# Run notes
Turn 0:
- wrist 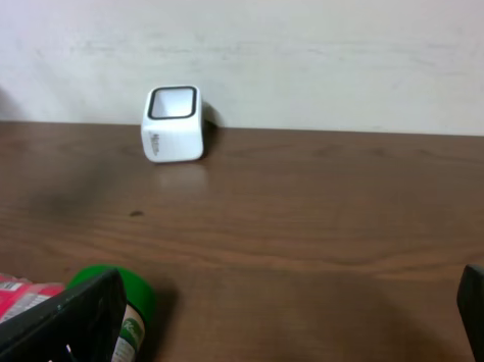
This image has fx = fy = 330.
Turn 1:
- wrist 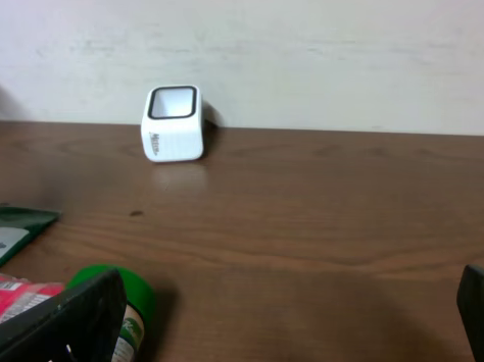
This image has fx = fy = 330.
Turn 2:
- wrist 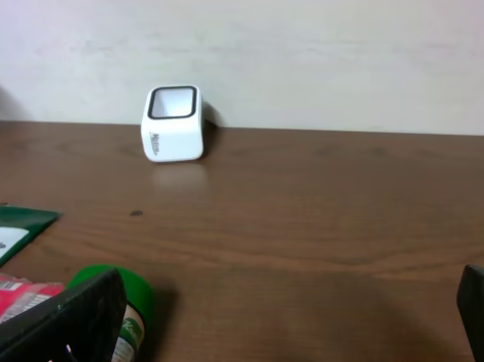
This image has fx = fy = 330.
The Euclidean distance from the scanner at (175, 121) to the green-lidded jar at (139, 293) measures 11.9 in.
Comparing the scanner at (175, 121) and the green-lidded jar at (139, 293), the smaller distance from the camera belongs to the green-lidded jar.
